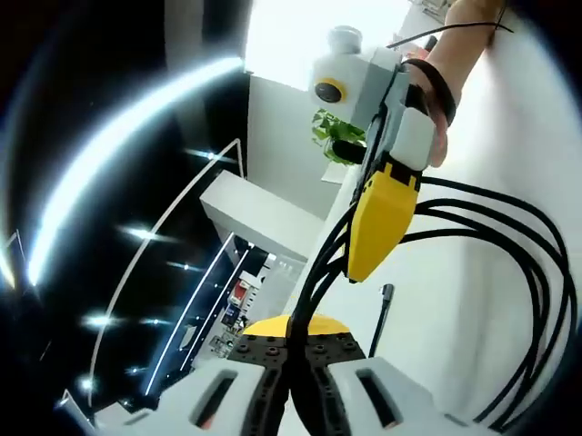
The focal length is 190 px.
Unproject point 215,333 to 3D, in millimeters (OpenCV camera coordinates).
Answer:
(-2434, 3306, 4567)

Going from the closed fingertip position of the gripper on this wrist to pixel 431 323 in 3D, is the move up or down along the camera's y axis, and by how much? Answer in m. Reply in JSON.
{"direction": "down", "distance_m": 0.030}

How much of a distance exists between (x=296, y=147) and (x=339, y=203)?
7.908ft

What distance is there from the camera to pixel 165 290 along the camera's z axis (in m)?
3.29

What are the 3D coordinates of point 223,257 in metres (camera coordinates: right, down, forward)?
(-2.070, 1.002, 4.993)

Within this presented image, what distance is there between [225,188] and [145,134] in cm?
168.2

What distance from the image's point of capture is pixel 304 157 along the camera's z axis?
3166 millimetres

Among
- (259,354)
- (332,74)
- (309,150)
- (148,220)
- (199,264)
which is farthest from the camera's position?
(199,264)

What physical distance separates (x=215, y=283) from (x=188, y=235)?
2095mm

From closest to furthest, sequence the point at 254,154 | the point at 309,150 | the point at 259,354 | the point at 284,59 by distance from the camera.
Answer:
the point at 259,354 < the point at 284,59 < the point at 309,150 < the point at 254,154

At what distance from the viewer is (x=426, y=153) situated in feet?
0.27

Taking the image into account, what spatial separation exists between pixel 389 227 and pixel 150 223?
3.16 metres

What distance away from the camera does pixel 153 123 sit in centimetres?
153.1

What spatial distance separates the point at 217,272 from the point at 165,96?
180.75 inches

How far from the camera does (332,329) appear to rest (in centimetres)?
8.1

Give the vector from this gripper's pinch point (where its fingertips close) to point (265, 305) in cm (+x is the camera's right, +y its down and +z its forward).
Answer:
(-17.8, 42.5, 87.9)

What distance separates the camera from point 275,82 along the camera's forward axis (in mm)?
2212

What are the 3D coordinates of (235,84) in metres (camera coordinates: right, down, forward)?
(-0.968, -2.134, 2.333)

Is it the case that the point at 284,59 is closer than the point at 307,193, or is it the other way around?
the point at 284,59

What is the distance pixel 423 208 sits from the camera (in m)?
0.10

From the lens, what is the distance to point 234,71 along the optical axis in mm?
2099

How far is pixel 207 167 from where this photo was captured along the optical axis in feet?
9.31

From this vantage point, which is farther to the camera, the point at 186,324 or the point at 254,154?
the point at 186,324

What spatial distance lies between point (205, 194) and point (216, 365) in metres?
3.32

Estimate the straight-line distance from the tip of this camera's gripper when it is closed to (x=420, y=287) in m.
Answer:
0.12

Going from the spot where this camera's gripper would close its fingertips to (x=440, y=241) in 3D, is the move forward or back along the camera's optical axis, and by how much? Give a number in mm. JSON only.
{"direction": "forward", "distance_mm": 23}

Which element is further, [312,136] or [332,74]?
[312,136]
